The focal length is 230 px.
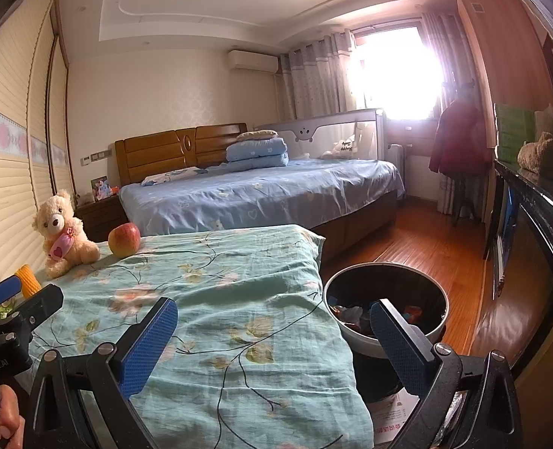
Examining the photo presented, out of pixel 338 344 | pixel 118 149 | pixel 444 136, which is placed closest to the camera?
pixel 338 344

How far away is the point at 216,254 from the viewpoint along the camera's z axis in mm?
462

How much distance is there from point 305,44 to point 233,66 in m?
1.120

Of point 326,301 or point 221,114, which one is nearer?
point 326,301

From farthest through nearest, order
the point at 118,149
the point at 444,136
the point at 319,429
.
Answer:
the point at 118,149, the point at 444,136, the point at 319,429

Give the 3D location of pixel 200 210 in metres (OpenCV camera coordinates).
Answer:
(-0.253, -0.047, 0.741)

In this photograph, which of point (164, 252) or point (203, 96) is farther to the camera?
point (203, 96)

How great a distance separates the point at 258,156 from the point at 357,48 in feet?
6.884

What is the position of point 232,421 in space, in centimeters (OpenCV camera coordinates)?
(-3.6, 16.0, 13.5)

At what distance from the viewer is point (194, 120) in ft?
8.631

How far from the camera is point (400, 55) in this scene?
1877 mm

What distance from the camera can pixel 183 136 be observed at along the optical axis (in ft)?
8.277

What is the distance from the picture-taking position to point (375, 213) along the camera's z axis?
4.938 ft

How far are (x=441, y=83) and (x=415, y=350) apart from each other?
8.600 feet

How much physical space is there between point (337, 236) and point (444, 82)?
1.999m

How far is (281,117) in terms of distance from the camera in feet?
11.320

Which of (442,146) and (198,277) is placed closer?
(198,277)

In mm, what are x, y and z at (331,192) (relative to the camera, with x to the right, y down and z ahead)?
(267, -156, 1108)

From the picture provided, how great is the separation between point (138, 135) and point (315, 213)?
2344 millimetres

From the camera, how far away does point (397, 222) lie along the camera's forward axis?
71.84 inches

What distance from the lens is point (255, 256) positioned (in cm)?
44.2

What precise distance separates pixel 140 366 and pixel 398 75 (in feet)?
9.960

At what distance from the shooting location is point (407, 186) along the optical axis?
2383mm
